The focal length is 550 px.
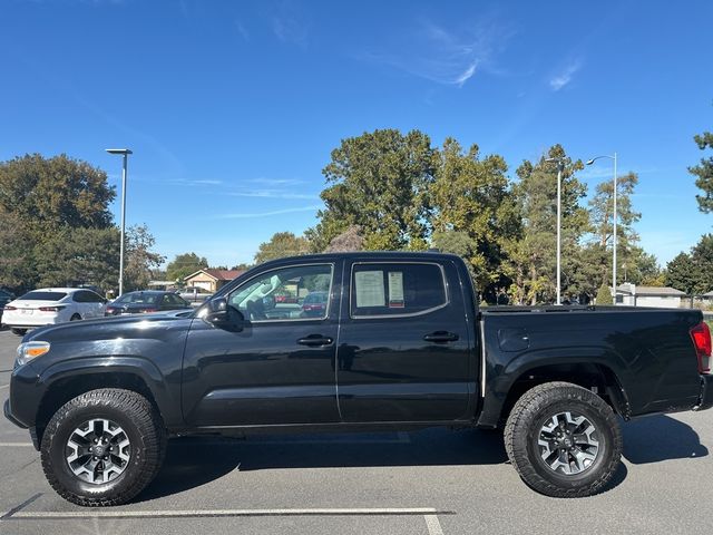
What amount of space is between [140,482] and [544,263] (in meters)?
41.4

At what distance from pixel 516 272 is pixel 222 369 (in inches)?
1637

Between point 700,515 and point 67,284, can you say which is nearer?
point 700,515

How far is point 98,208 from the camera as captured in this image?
55.7 m

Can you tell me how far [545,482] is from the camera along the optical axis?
4.48 metres

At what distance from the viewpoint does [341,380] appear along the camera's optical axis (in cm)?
447

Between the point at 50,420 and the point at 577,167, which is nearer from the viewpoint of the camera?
the point at 50,420

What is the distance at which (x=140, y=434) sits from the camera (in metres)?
4.35

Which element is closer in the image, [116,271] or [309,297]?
[309,297]

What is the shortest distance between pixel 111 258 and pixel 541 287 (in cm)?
3490

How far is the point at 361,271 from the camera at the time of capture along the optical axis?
479 centimetres

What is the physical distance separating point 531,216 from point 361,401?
1800 inches

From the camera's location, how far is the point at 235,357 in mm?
4426

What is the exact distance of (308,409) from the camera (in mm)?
4461

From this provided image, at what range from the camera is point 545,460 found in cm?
453

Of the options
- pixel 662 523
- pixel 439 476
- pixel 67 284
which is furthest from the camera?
pixel 67 284

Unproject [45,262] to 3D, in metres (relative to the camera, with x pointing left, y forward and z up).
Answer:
(24.49, 43.03, 0.39)

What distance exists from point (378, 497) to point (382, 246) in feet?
123

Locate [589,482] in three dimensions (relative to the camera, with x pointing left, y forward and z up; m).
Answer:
(-1.91, 4.49, -1.76)

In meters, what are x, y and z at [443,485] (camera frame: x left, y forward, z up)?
(-0.76, 4.75, -1.89)

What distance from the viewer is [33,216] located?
174ft

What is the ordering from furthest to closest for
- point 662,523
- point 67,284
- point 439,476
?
point 67,284 → point 439,476 → point 662,523

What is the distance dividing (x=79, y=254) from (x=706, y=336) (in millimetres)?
47224
